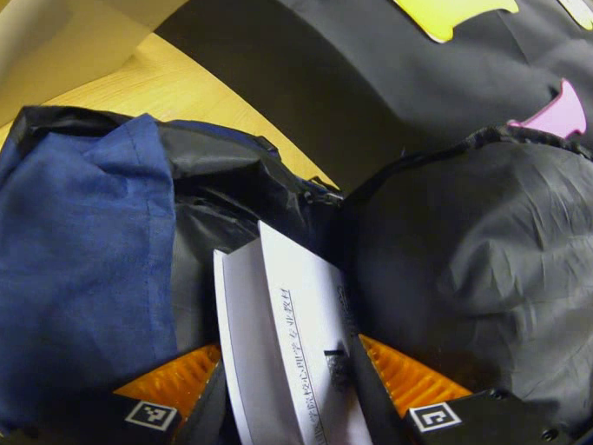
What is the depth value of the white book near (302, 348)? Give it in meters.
Around 0.107 m.

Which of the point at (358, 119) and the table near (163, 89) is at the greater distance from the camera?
The point at (358, 119).

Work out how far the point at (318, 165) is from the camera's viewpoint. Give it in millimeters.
Around 493 mm.

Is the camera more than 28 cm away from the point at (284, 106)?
Yes.

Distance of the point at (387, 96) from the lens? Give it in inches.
Around 14.6 in.

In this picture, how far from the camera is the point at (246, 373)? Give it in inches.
Around 4.0 in.

